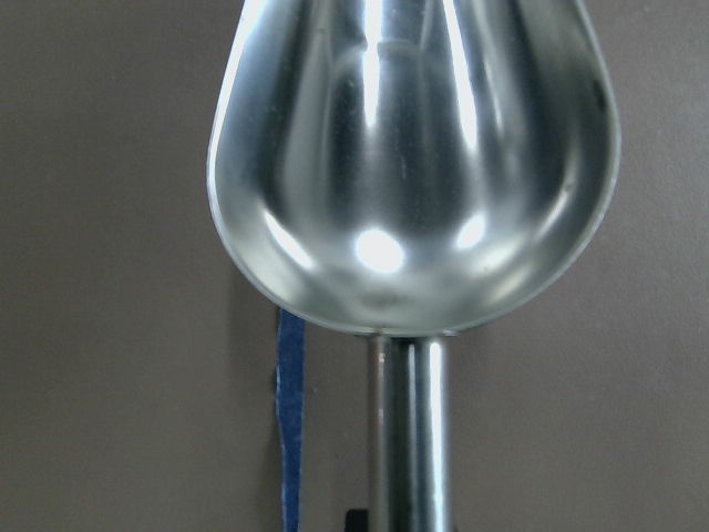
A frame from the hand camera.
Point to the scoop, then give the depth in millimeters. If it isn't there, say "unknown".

(410,155), 140 mm

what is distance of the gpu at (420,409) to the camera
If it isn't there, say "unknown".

unknown

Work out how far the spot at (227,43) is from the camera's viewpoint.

About 196 mm.

